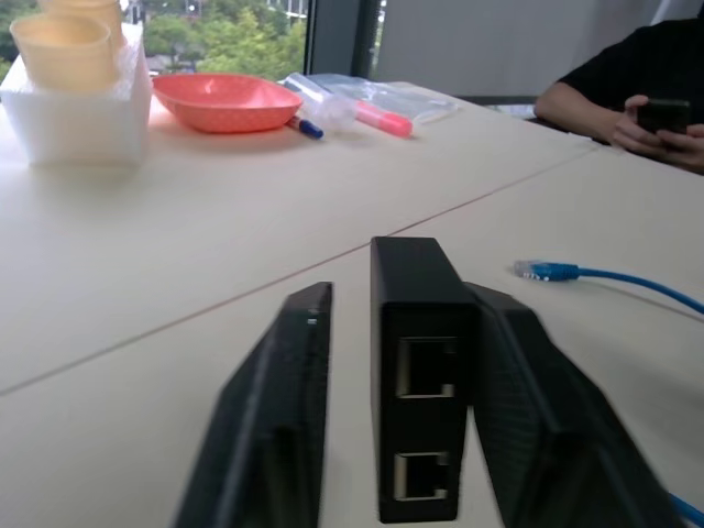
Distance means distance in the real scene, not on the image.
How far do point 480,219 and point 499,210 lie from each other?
0.035 metres

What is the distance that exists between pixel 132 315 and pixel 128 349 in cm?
2.4

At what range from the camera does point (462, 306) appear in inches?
3.05

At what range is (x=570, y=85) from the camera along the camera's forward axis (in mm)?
997

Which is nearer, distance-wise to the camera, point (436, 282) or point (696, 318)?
point (436, 282)

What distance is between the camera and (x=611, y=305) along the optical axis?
282 millimetres

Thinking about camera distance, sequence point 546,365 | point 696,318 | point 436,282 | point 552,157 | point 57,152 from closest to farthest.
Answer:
1. point 546,365
2. point 436,282
3. point 696,318
4. point 57,152
5. point 552,157

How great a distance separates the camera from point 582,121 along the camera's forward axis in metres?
0.908

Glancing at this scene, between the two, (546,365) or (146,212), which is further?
(146,212)

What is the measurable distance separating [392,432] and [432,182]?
37.7 centimetres

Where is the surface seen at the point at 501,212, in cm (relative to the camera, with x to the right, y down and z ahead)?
(13.5, -4.8, 38.9)

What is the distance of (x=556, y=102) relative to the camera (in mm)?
976

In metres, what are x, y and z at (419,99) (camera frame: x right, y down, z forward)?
(0.111, -0.269, 0.697)

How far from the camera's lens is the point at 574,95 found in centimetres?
95.8

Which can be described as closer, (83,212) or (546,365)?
(546,365)

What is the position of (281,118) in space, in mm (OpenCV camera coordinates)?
(-79, -168, 489)

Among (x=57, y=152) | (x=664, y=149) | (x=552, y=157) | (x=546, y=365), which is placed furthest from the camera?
(x=664, y=149)

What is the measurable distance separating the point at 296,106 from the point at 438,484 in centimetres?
47.1

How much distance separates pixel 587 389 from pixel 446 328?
0.079 feet

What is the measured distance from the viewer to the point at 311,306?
8.3cm

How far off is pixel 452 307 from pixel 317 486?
0.122 ft

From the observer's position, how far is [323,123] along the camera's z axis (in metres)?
0.528

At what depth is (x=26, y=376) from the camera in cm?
18.0
